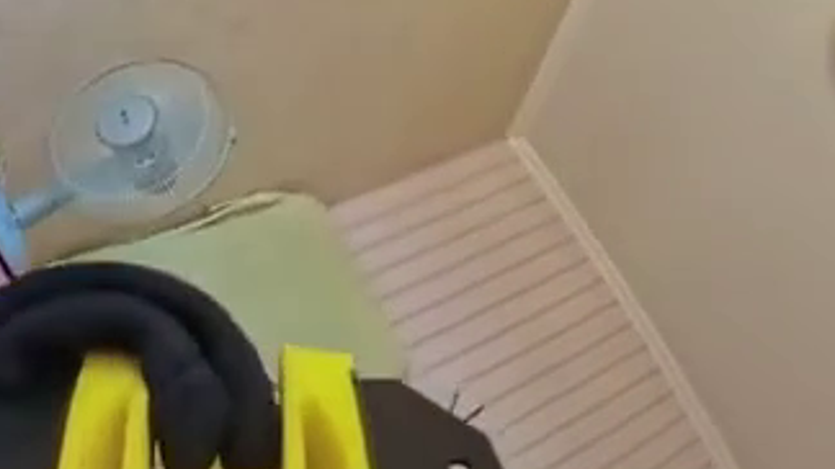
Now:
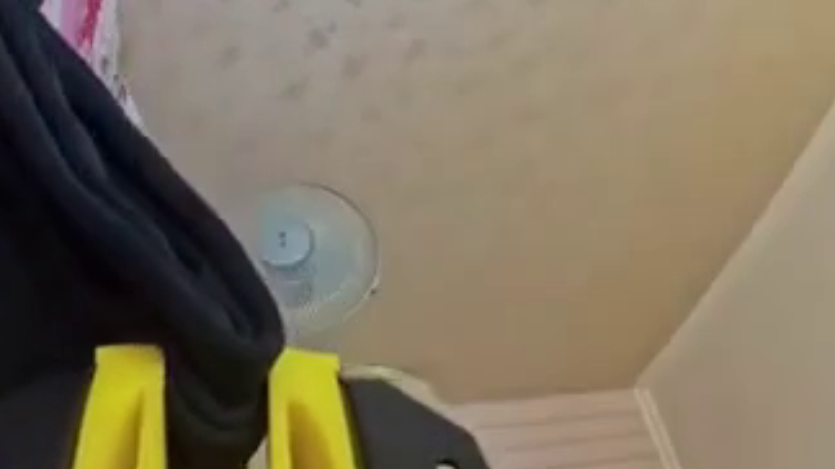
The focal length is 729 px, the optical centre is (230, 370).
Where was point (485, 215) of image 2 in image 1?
[318, 20]
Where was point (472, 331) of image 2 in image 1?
[334, 131]
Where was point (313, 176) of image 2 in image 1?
[131, 38]
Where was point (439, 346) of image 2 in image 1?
[305, 155]
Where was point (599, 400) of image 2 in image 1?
[474, 156]
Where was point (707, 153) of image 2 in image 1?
out of view
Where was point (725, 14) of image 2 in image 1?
out of view
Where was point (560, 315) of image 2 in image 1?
[417, 91]
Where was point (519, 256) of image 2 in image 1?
[362, 48]
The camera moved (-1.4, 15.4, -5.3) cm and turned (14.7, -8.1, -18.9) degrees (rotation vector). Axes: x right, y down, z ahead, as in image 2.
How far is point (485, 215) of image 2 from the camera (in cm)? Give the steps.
Match in image 1: (318, 20)
Lens distortion: too large to triangulate
Depth by eye: about 207.7 cm
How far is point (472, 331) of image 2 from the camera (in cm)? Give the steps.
Match in image 1: (334, 131)
Lens distortion: too large to triangulate
Depth by eye: about 252.7 cm
